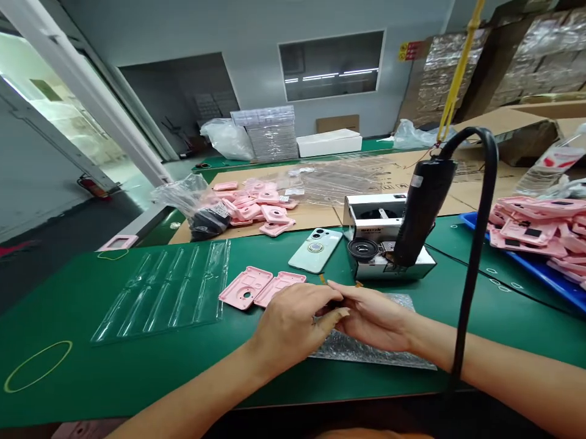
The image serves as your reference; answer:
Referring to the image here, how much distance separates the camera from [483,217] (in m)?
0.140

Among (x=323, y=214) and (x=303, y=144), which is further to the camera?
(x=303, y=144)

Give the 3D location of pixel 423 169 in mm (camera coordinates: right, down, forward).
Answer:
(144, -72, 205)

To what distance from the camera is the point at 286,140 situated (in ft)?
3.673

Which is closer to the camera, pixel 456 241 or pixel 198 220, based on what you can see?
pixel 456 241

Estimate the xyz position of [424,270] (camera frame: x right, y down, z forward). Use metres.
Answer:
(0.240, 0.123, 0.335)

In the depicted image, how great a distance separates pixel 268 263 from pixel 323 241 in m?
0.151

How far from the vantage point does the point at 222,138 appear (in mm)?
1220

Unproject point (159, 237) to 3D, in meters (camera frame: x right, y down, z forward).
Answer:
(-0.482, 0.087, 0.698)

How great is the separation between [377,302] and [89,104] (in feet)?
3.305

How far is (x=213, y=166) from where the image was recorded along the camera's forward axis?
1345mm

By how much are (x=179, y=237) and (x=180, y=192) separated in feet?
0.673

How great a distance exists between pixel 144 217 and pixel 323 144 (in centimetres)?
103.5

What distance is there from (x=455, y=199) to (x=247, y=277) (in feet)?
2.222

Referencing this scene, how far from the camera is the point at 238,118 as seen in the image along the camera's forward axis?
1.005 meters

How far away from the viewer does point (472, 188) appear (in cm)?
63.5

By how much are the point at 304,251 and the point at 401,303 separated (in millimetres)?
228

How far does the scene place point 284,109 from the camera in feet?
3.258

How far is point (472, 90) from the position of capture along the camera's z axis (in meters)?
3.518

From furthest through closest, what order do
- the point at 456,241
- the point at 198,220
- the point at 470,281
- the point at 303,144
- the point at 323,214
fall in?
1. the point at 303,144
2. the point at 323,214
3. the point at 198,220
4. the point at 456,241
5. the point at 470,281

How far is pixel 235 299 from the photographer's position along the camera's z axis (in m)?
0.366

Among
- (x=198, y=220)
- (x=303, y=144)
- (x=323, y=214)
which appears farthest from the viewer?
(x=303, y=144)
